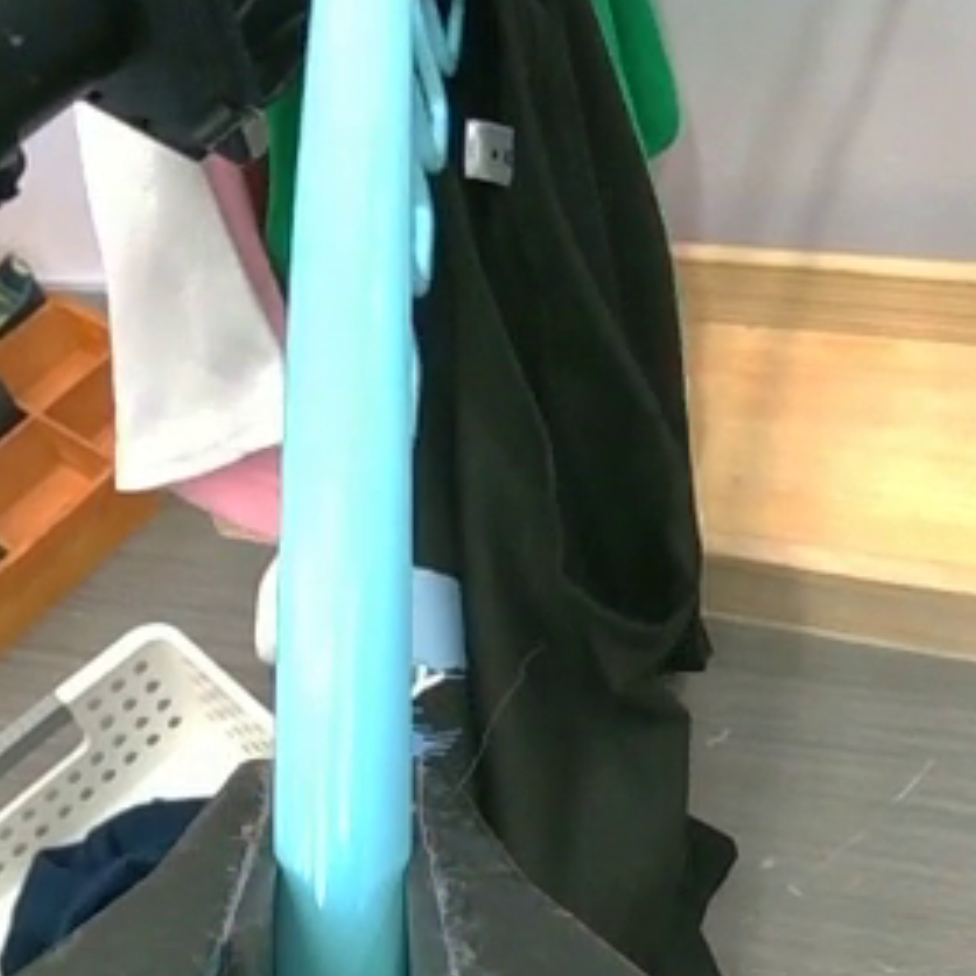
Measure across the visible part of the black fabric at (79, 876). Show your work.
True span ≈ 10.5 cm
Opposite edges: (7, 931), (180, 801)
Apparent span = √((180 - 7)² + (931 - 801)²) = 216 px
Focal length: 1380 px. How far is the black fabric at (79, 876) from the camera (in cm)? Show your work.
Depth = focal length × true span / apparent span = 1380 × 10.5 / 216 = 67.1 cm
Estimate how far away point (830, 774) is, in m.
0.653
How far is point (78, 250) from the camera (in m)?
1.016
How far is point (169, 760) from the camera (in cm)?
73.1
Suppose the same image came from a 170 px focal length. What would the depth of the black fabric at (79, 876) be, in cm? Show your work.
Depth = focal length × true span / apparent span = 170 × 10.5 / 216 = 8.3 cm
